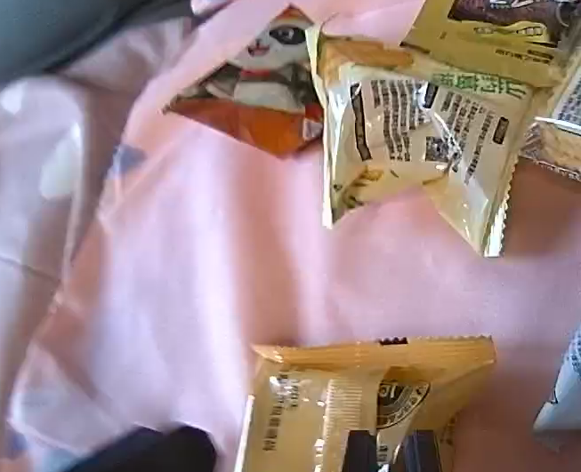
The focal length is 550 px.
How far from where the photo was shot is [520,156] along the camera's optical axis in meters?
0.17

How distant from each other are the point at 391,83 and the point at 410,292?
66 millimetres

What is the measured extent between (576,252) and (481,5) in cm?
10.2

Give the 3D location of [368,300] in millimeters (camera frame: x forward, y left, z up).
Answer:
(180, -26, -21)

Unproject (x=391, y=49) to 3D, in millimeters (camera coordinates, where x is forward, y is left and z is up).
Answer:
(169, -31, 61)

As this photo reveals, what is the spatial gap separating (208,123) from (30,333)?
0.22 m

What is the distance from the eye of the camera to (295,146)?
9.04 inches

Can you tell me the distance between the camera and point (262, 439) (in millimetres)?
144

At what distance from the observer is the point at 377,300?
177 mm

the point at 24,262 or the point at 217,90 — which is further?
the point at 24,262

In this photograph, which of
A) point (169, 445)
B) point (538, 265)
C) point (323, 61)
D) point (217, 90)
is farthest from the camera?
point (217, 90)

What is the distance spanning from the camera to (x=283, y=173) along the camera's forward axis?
0.24 metres

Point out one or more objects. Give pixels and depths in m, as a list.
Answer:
- yellow packet [309,460]: 0.132 m

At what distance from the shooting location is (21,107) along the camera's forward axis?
51.2cm

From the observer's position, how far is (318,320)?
188mm

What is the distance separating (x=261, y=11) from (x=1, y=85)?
413 millimetres

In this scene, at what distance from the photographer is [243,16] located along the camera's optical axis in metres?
0.34

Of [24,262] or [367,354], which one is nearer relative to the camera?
[367,354]
